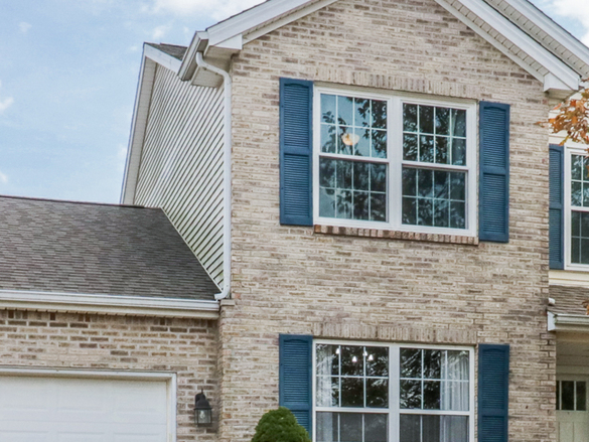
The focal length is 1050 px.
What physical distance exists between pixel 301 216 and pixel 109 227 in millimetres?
3304

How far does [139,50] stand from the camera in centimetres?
1587

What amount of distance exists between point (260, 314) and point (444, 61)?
12.2 feet

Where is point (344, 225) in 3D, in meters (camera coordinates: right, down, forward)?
(0.57, 0.05, 11.86)

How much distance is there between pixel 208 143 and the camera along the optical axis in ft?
41.6

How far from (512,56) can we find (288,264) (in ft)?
12.4

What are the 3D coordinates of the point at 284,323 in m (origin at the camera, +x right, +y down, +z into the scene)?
(-0.11, 1.14, 11.53)

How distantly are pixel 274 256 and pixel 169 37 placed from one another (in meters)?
6.29

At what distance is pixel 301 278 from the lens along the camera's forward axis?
11646 millimetres

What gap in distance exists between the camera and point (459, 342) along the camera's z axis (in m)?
12.0

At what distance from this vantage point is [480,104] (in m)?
12.5

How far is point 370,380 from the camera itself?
11776mm

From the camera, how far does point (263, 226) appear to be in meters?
11.6

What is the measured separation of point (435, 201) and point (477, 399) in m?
2.33

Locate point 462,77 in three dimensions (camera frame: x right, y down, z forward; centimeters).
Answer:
(198, -169, 1245)

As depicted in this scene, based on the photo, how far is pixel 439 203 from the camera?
40.1 feet

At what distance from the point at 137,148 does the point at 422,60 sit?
6.99 metres

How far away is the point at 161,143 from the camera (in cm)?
1595
